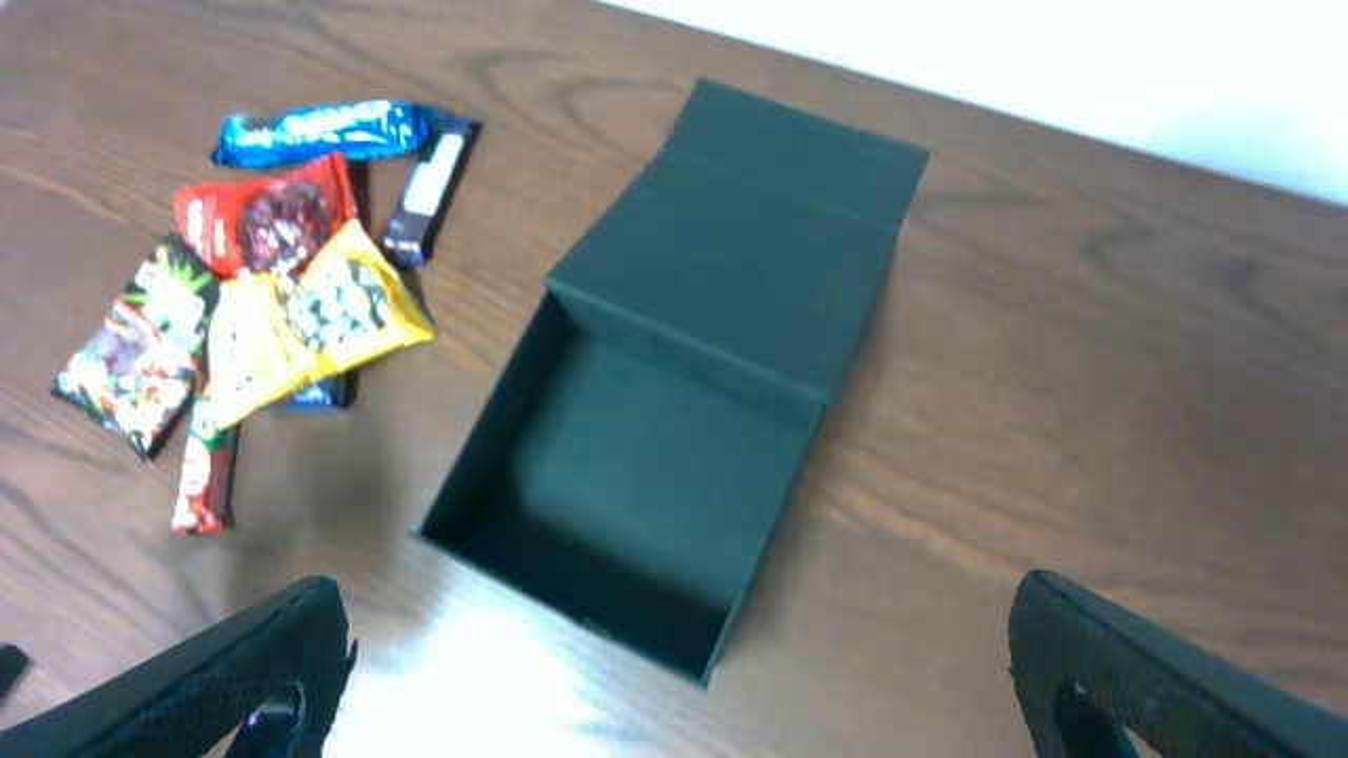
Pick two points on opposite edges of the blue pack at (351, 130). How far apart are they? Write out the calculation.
Actual size ~ 18.0 cm
Endpoints: (221, 142), (435, 124)
Size in the image = sqrt((435 - 221)**2 + (142 - 124)**2) = 215 px
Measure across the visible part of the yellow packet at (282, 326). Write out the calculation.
Actual size ~ 15.1 cm
Endpoints: (210, 358), (399, 275)
Size in the image = sqrt((399 - 210)**2 + (358 - 275)**2) = 206 px
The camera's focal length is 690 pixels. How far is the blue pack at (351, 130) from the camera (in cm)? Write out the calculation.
Distance from the camera = focal length * actual size / size in the image = 690 * 18.0 / 215 = 57.8 cm
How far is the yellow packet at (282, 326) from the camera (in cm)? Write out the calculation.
Distance from the camera = focal length * actual size / size in the image = 690 * 15.1 / 206 = 50.6 cm
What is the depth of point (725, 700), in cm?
44.6
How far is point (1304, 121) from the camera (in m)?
0.46
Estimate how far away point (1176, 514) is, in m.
0.45
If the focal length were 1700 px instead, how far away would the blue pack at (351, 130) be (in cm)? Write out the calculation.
Distance from the camera = focal length * actual size / size in the image = 1700 * 18.0 / 215 = 142.3 cm
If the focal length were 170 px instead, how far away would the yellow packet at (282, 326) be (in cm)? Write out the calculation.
Distance from the camera = focal length * actual size / size in the image = 170 * 15.1 / 206 = 12.5 cm
